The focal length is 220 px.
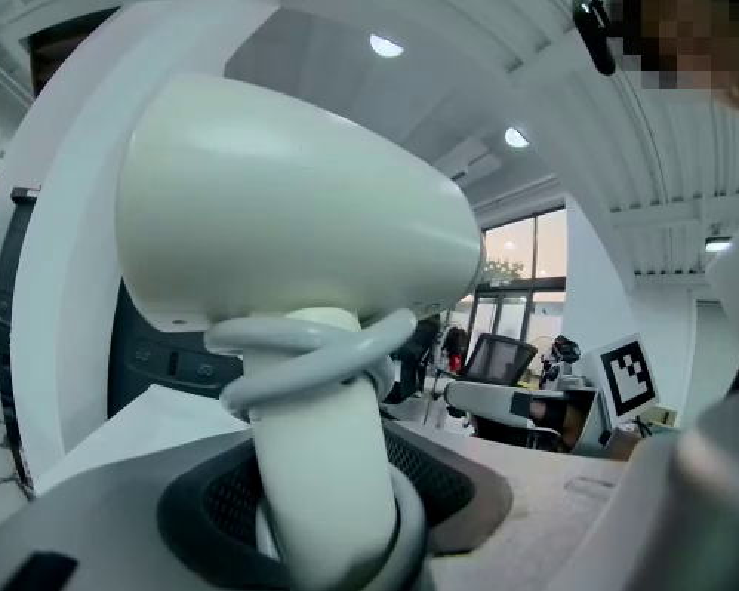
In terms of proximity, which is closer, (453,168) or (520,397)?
(520,397)

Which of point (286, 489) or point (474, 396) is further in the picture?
point (474, 396)

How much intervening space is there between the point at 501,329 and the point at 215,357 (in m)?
6.069

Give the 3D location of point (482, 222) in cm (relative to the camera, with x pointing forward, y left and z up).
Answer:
(638.2, -340.3, 218.2)

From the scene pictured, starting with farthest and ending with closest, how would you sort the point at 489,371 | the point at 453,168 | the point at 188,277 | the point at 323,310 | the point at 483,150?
the point at 453,168 > the point at 483,150 > the point at 489,371 > the point at 323,310 > the point at 188,277

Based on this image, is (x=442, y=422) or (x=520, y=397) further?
(x=442, y=422)

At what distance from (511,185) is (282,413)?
6407 millimetres

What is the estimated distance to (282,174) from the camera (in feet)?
0.184

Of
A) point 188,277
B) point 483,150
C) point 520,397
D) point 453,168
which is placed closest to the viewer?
point 188,277

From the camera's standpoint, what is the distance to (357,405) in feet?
0.222

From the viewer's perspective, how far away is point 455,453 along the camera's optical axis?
6.9cm

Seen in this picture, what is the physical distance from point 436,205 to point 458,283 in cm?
3.7

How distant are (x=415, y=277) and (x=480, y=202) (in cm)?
673.6

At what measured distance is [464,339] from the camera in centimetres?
566.8

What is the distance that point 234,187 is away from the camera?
0.163 feet

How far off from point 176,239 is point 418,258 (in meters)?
0.079

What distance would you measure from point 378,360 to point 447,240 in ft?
0.184

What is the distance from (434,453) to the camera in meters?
0.070

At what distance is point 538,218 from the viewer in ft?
16.278

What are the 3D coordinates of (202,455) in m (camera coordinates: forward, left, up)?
(0.054, 0.057, -0.056)

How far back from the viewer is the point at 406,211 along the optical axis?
79 mm

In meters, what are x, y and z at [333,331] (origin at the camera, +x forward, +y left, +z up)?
(0.068, 0.011, -0.011)

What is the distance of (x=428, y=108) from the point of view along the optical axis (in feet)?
12.688
